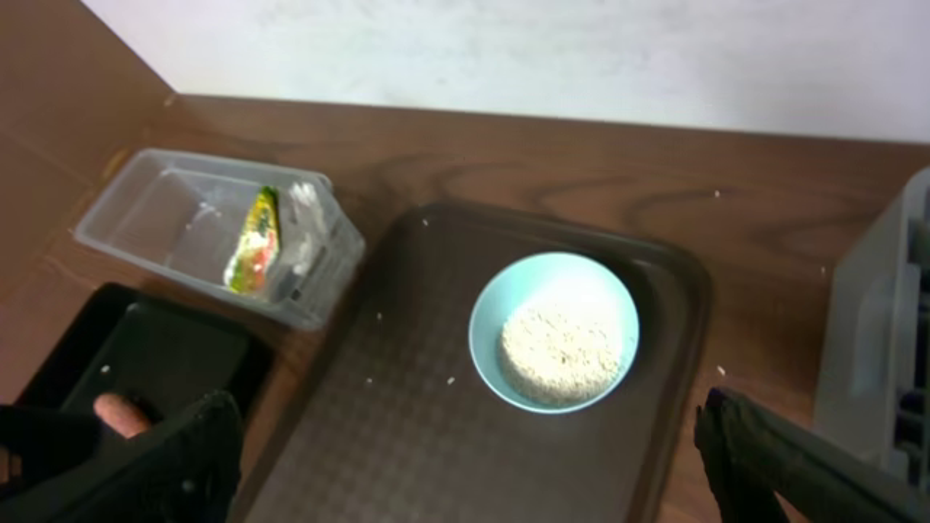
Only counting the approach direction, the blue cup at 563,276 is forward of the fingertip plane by 25.7 cm.
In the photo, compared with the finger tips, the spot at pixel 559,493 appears lower.
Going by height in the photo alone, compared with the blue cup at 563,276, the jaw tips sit lower.
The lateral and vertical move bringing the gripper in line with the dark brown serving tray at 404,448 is 4.6 cm to the left and 22.3 cm down.
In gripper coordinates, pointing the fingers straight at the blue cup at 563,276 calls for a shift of 7.8 cm to the right and 9.3 cm down.
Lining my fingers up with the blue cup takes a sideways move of 7.8 cm to the right.
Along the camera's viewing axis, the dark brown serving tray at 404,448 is 37.7 cm out.
